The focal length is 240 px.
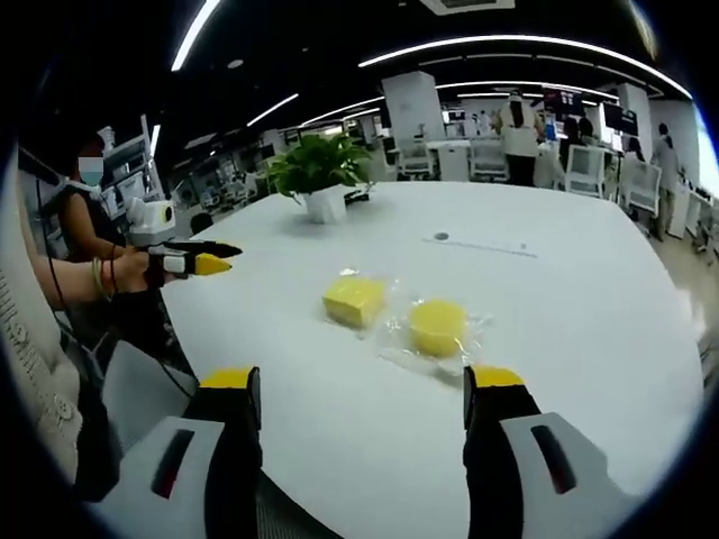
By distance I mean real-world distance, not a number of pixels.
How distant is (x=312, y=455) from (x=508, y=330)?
0.311 meters

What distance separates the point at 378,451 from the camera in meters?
0.199

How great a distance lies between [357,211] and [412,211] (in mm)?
231

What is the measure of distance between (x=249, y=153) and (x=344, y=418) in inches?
258.21

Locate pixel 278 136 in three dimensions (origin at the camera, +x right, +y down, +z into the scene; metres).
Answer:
(-2.187, -3.415, 5.332)

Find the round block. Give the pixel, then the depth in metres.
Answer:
(436, 326), 0.298 metres

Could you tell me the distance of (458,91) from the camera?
4559mm

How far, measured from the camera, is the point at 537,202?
0.657 m

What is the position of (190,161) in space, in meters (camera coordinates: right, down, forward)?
(-4.307, -2.644, 4.421)

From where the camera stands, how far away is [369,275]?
508 millimetres

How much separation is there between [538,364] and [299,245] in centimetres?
70.3

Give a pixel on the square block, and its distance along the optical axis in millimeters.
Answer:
[354, 300], 379 millimeters

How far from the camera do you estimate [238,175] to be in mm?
5301

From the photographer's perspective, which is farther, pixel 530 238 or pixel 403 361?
pixel 530 238

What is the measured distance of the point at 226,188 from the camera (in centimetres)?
523.1

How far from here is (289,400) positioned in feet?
0.916

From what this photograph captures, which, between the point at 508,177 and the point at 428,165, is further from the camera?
the point at 428,165

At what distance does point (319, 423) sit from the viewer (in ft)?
0.795

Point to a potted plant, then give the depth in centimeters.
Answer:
[319,174], 75.5 centimeters

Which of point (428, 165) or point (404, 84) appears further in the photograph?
point (404, 84)
